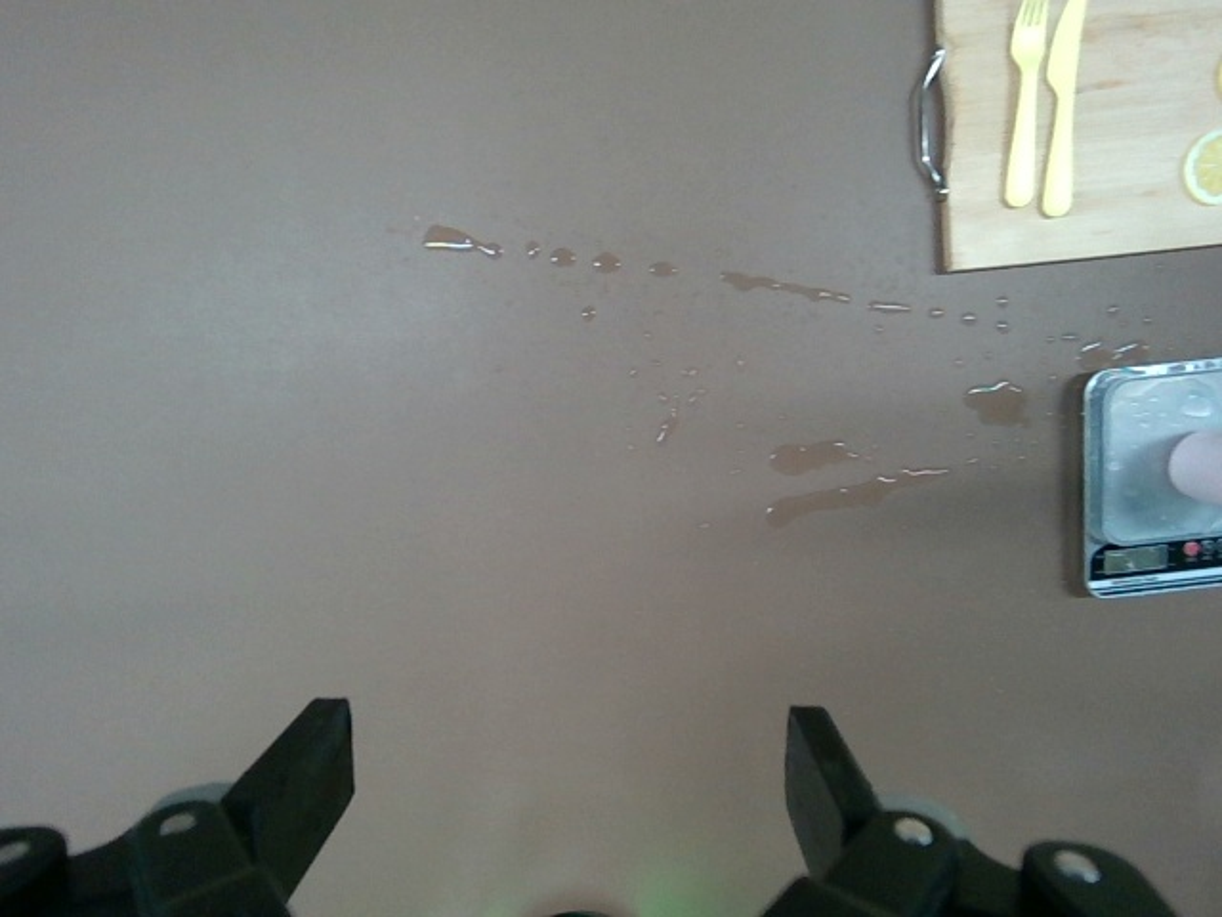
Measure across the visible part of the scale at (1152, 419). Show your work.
Actual span ≈ 20.3 cm
Edges: (1152, 365), (1152, 593)
Span in the image = 593 − 365 = 228 px
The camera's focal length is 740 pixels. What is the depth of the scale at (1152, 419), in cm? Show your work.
Distance from the camera = focal length × actual span / span in the image = 740 × 20.3 / 228 = 65.9 cm
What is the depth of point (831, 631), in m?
0.673
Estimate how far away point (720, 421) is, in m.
0.638
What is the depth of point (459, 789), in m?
0.686
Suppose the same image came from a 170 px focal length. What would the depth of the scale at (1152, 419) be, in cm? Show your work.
Distance from the camera = focal length × actual span / span in the image = 170 × 20.3 / 228 = 15.1 cm
